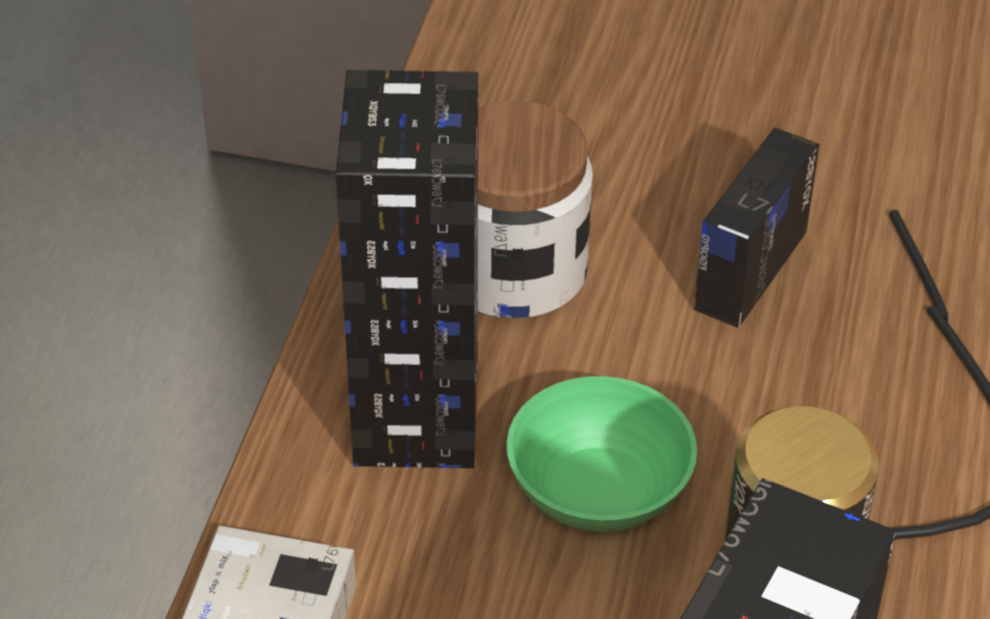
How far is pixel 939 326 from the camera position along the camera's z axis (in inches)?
49.31

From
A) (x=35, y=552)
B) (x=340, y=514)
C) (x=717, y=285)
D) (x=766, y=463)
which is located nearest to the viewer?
(x=766, y=463)

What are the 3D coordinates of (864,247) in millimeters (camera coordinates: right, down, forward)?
(217, -37, 1303)

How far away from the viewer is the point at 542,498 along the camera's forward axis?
1122 mm

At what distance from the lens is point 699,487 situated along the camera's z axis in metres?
1.173

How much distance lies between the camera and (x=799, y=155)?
125.2 cm

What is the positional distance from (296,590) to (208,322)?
1313 mm

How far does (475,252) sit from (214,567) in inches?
7.93

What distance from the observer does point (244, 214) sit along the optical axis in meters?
2.494

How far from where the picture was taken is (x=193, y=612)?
1076 millimetres

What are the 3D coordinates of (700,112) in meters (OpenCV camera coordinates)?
(0.128, -0.123, 1.387)

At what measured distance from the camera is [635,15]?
1.455 m

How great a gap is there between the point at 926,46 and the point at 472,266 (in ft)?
1.593

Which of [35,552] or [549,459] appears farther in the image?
[35,552]

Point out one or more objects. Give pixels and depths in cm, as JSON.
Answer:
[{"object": "jar", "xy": [530, 209], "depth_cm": 119.8}, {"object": "box", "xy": [410, 265], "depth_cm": 107.3}]

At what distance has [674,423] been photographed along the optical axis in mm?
1167

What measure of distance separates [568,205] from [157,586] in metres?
1.040

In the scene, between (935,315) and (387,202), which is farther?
(935,315)
